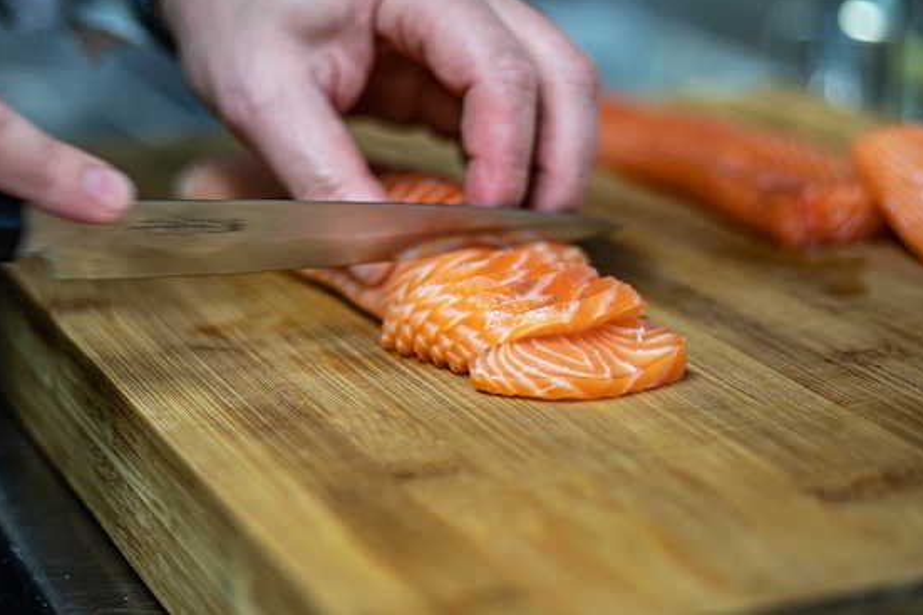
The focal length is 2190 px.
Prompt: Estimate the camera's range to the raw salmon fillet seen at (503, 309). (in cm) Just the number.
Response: 74.8

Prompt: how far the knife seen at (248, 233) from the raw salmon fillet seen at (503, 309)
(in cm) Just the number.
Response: 9.2

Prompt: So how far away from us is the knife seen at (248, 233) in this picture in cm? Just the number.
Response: 75.7

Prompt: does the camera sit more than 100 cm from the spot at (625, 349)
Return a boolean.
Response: False

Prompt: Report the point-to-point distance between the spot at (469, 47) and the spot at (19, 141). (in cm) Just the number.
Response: 23.8

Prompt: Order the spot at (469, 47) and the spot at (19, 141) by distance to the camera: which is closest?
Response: spot at (19, 141)

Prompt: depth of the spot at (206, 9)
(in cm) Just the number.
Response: 83.5

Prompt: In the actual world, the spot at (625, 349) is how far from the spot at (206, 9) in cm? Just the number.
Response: 22.0

